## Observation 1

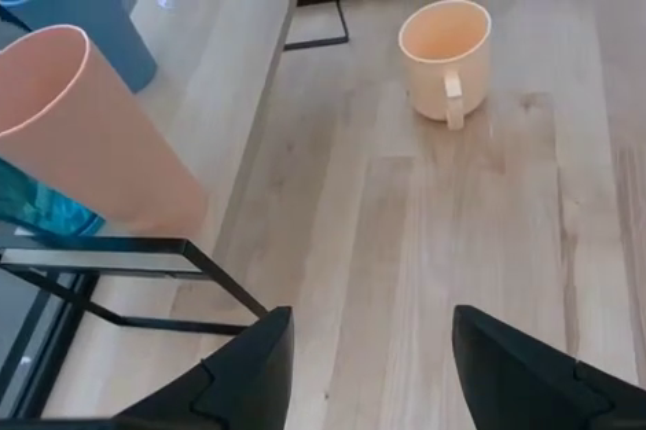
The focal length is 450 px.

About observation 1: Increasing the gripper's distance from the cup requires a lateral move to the left.
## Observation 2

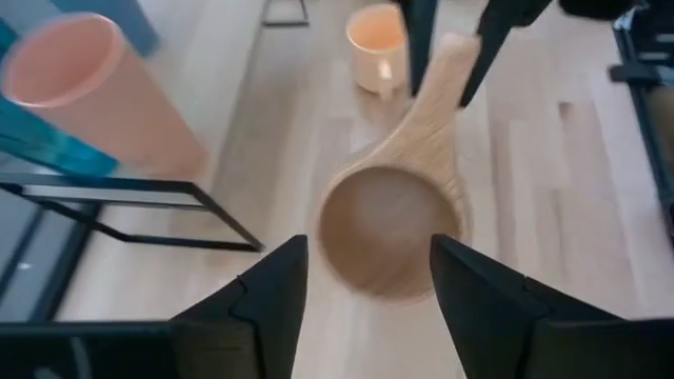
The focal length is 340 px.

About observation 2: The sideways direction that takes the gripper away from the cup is right.
